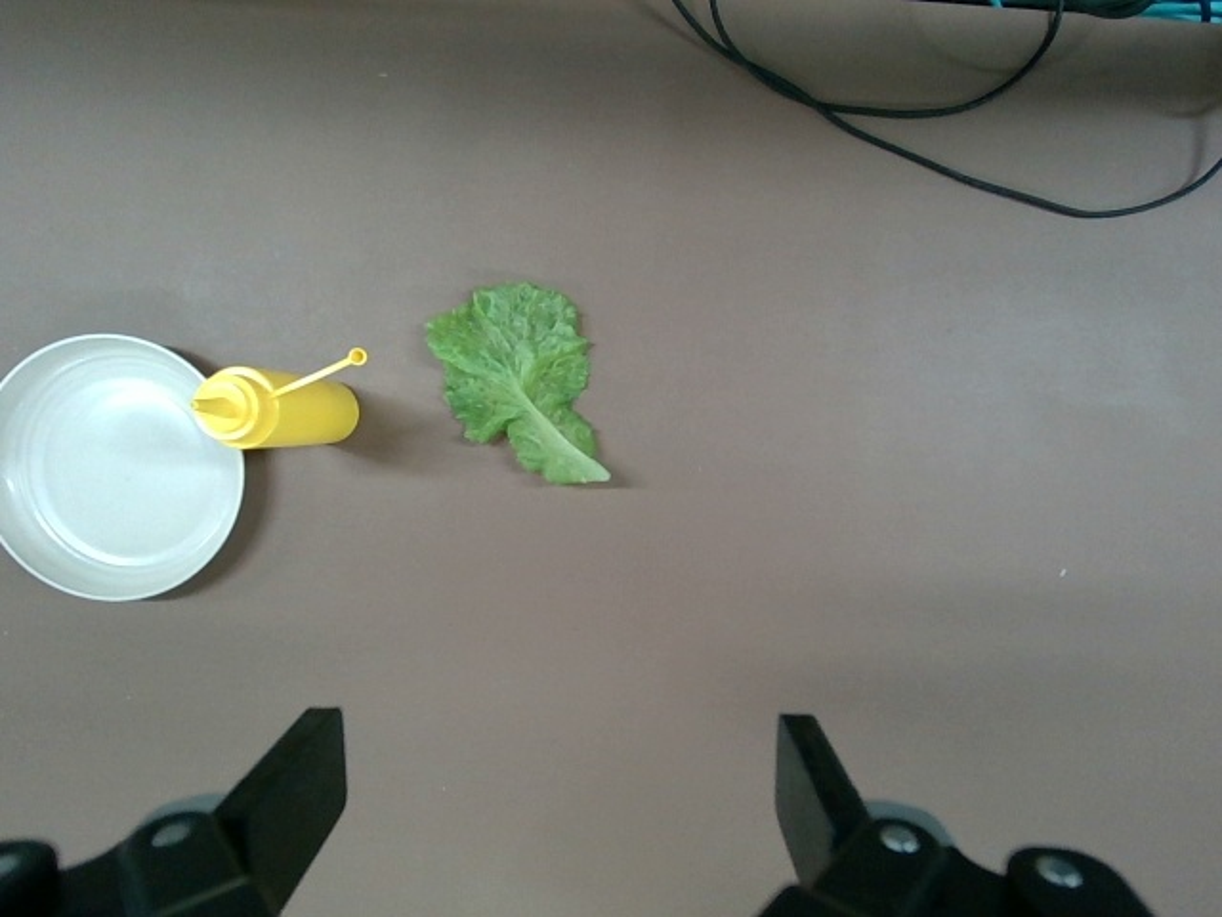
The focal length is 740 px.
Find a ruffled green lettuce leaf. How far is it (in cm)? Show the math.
Position in the image: (514, 371)
Opposite edges: (498, 284), (528, 471)
Size in pixels = √((528 − 498)² + (471 − 284)²) = 189 px
True size ≈ 14.1 cm
Depth = focal length × true size ÷ size in pixels = 740 × 14.1 ÷ 189 = 55.2 cm
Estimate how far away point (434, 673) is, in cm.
57.3
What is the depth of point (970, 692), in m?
0.57
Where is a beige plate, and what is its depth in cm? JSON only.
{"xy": [113, 469], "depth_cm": 55.9}
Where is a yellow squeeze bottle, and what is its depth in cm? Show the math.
Position in the image: (287, 405)
Opposite edges: (277, 371), (288, 445)
Size in pixels = √((288 − 277)² + (445 − 371)²) = 75 px
True size ≈ 4.6 cm
Depth = focal length × true size ÷ size in pixels = 740 × 4.6 ÷ 75 = 45.4 cm
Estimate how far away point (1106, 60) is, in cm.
54.7
